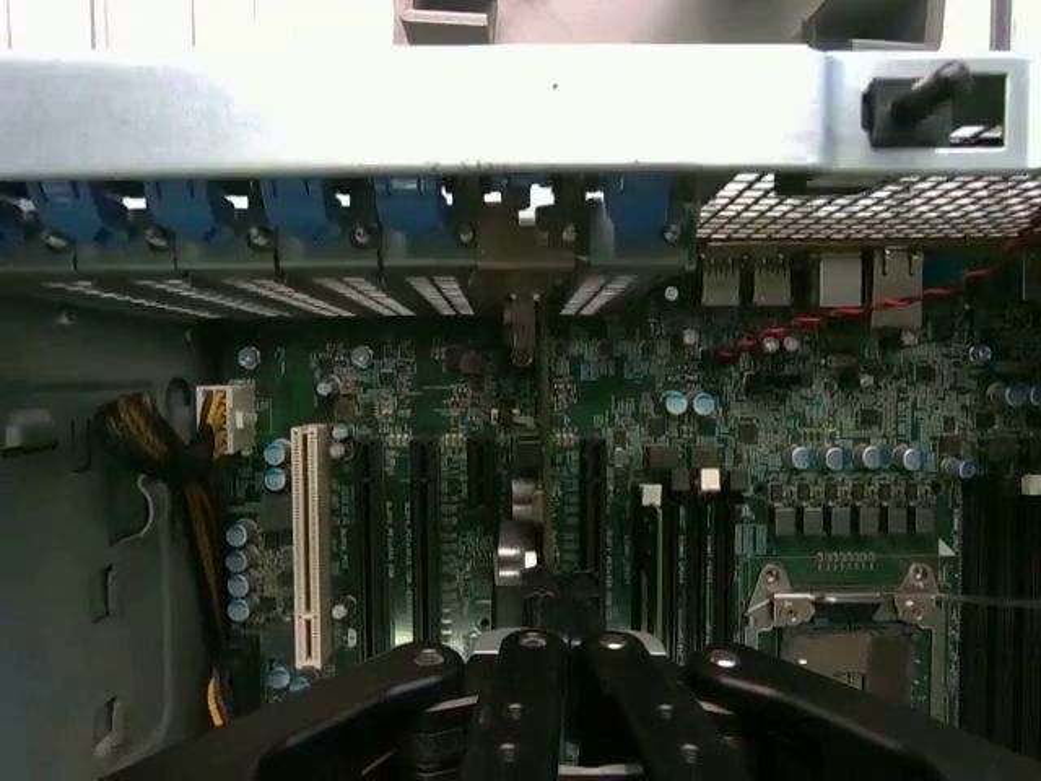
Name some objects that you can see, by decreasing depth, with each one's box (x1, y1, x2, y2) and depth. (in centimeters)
green computer motherboard: [221, 280, 1036, 722]; 23.7 cm
black memory slot: [356, 441, 392, 659]; 23.4 cm
blue silver capacitor: [267, 667, 291, 690]; 23.2 cm
black memory slot: [685, 496, 709, 659]; 23.1 cm
blue silver capacitor: [940, 457, 979, 480]; 22.9 cm
black memory slot: [410, 439, 442, 643]; 22.9 cm
blue silver capacitor: [691, 390, 717, 417]; 22.9 cm
blue silver capacitor: [224, 545, 259, 574]; 22.9 cm
blue silver capacitor: [224, 519, 259, 548]; 22.9 cm
black memory slot: [579, 439, 607, 573]; 22.9 cm
blue silver capacitor: [264, 467, 288, 493]; 22.8 cm
blue silver capacitor: [664, 390, 690, 417]; 22.8 cm
blue silver capacitor: [262, 438, 291, 467]; 22.7 cm
black memory slot: [711, 495, 740, 644]; 22.6 cm
beige expansion slot: [290, 425, 332, 670]; 22.2 cm
blue plastic clip: [603, 172, 672, 247]; 11.6 cm
blue plastic clip: [376, 176, 449, 241]; 11.6 cm
blue plastic clip: [260, 179, 343, 242]; 11.4 cm
blue plastic clip: [145, 181, 234, 244]; 11.4 cm
blue plastic clip: [28, 181, 128, 246]; 11.4 cm

